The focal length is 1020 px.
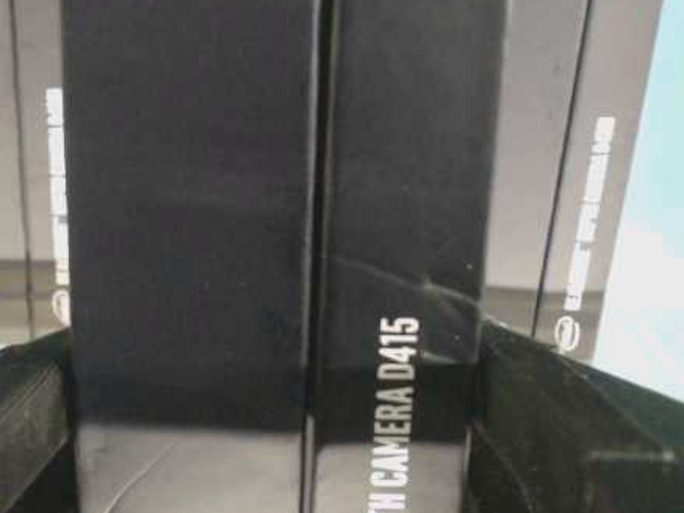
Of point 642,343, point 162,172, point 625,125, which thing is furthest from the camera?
point 642,343

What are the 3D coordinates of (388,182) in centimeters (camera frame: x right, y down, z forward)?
(0.6, -0.9, 12.1)

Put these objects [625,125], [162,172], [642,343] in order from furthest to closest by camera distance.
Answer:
[642,343], [625,125], [162,172]

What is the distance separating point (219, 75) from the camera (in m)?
0.115

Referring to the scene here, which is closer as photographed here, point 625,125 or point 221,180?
point 221,180

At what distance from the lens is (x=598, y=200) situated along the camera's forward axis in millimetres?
315

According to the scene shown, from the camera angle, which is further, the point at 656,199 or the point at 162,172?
the point at 656,199

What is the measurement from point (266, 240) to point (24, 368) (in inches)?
1.27

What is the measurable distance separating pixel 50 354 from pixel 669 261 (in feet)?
0.984

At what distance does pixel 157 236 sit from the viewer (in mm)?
120

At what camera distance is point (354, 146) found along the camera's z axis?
0.393 ft

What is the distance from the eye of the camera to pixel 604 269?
1.056 ft

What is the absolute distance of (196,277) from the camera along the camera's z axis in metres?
0.122

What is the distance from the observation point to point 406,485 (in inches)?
5.25

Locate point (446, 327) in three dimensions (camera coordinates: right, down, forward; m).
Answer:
(0.013, 0.009, 0.127)

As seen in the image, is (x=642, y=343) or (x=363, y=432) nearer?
(x=363, y=432)

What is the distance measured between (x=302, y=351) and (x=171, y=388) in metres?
0.017

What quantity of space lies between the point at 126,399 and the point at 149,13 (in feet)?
0.155

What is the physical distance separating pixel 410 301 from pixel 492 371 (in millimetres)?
14

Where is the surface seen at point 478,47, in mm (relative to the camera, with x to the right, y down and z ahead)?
(15, -24, 118)

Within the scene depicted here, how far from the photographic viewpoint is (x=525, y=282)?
0.322m

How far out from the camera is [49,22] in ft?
0.947

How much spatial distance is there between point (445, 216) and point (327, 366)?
0.024m
